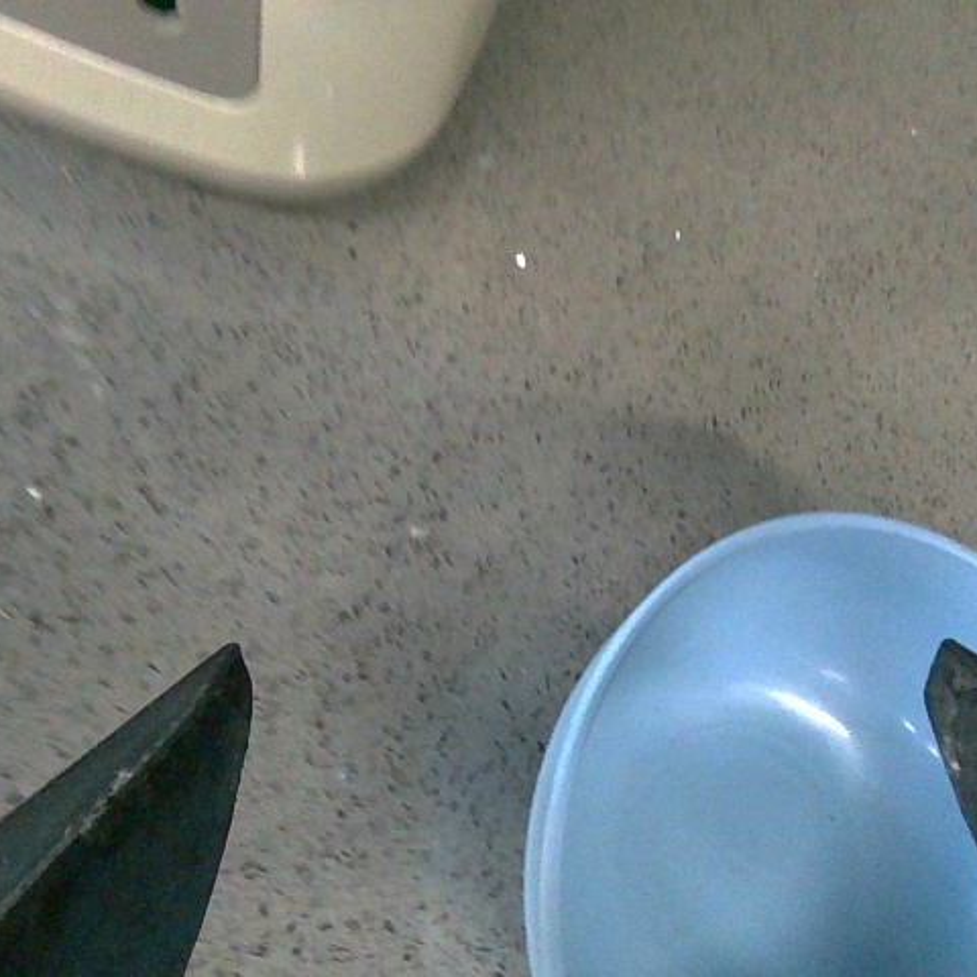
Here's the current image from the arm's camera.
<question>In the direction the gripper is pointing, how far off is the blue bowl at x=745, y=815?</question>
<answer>4.3 centimeters.</answer>
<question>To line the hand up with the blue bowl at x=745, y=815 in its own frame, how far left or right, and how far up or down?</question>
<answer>Right by 4.5 centimeters, then down by 8.1 centimeters.</answer>
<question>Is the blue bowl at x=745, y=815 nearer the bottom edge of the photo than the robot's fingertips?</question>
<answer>Yes.</answer>
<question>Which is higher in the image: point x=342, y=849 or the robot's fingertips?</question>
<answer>The robot's fingertips.</answer>
